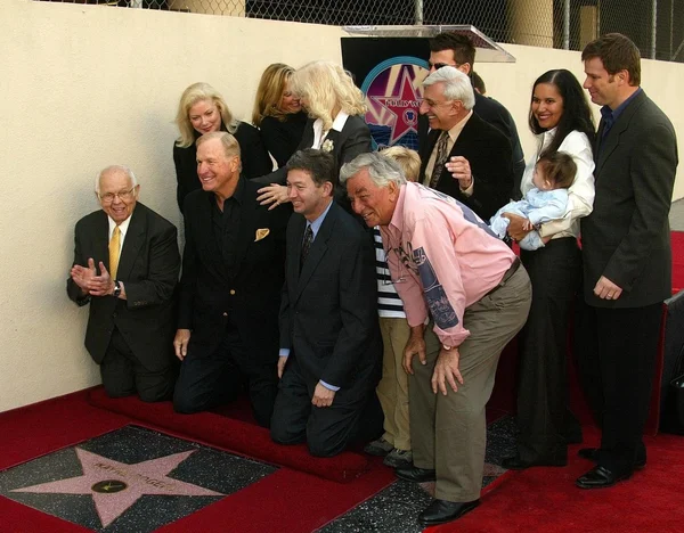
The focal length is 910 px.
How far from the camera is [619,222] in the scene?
12.3 feet

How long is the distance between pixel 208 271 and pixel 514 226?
170cm

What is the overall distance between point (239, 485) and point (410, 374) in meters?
0.88

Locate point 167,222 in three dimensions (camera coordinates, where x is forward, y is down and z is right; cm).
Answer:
(492, -24, -95)

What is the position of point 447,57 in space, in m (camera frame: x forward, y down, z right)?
(4.57, -1.05, 0.53)

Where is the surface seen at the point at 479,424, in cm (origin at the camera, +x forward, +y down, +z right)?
(360, 62, 54)

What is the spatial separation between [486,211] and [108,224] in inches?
80.4

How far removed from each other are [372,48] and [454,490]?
94.4 inches

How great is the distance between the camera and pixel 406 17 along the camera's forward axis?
768 cm

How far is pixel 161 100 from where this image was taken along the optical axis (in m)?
5.33

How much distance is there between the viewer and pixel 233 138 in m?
4.58

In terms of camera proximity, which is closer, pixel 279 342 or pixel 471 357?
pixel 471 357

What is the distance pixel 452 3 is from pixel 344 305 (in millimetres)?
5100

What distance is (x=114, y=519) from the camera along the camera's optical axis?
3.64 m

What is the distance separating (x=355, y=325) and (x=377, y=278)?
287mm

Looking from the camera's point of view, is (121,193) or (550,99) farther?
(121,193)

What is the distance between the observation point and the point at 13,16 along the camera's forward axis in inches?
179

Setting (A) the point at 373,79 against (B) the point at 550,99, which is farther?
(A) the point at 373,79

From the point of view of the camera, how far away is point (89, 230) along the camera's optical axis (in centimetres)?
485

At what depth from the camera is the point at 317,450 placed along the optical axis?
4082 millimetres

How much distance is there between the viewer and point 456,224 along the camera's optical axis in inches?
139
